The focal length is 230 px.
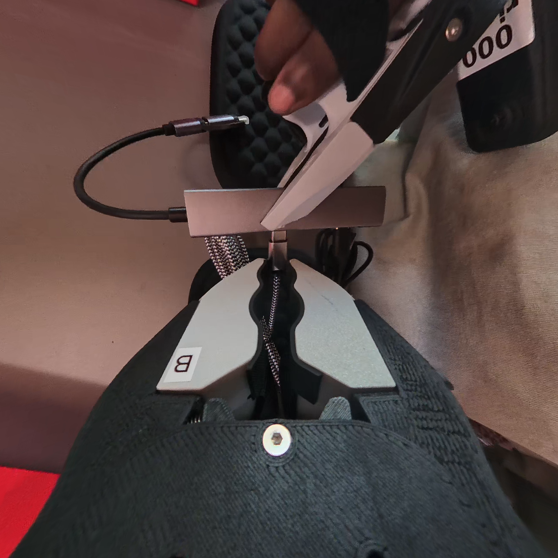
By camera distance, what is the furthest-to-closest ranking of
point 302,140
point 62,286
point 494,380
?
point 62,286, point 494,380, point 302,140

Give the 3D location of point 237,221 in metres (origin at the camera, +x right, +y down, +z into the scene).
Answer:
(-0.020, -0.028, 0.113)

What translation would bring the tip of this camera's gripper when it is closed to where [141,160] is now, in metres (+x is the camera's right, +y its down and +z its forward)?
(-0.113, -0.088, 0.050)

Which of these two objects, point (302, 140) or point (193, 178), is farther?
point (193, 178)

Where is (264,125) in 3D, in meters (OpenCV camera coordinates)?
(-0.012, -0.130, 0.199)

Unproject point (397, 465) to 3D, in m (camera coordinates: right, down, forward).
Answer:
(0.023, 0.036, 0.045)

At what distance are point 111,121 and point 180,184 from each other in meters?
0.069

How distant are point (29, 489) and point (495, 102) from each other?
379 millimetres

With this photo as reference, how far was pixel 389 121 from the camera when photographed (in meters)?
0.086

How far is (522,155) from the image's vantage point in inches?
5.56

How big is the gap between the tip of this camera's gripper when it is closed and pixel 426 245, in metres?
0.151

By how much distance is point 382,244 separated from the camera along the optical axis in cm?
22.8

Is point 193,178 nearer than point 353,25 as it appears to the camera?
No

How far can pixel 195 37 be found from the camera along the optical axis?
0.667ft

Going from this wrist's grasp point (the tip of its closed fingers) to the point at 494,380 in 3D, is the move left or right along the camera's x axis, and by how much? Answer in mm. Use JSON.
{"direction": "right", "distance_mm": 148}

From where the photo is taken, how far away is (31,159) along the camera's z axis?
0.175m

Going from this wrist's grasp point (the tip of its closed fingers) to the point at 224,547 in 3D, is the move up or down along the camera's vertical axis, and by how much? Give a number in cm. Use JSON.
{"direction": "down", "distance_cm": 5.2}

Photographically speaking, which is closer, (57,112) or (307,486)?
(307,486)

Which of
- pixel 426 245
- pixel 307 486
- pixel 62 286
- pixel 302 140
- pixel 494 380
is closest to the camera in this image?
pixel 307 486

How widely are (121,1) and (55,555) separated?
32.3 cm

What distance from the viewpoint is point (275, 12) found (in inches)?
3.30

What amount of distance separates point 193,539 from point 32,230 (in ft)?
0.765

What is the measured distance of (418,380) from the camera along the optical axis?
65mm

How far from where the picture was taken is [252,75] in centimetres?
19.6

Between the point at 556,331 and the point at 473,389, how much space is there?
70mm

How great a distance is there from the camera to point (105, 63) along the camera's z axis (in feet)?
0.615

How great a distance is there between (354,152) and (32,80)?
0.251 metres
